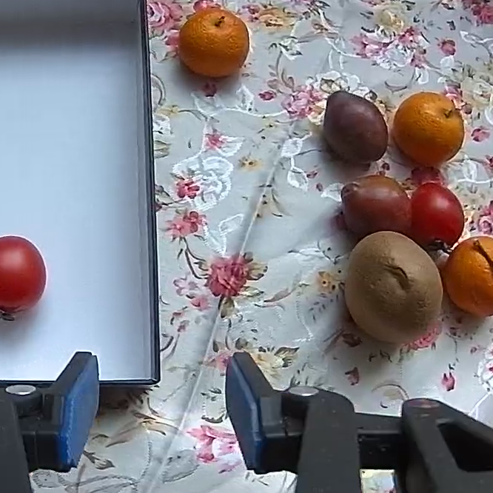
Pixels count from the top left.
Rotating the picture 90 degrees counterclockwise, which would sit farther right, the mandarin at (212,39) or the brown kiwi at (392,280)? The brown kiwi
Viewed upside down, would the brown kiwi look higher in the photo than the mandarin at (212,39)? Yes
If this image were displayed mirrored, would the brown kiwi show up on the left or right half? Left
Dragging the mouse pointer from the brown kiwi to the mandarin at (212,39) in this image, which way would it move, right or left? Left
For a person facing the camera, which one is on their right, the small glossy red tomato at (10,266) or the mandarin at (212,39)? The small glossy red tomato
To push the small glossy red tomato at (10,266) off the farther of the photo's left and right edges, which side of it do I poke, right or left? Left
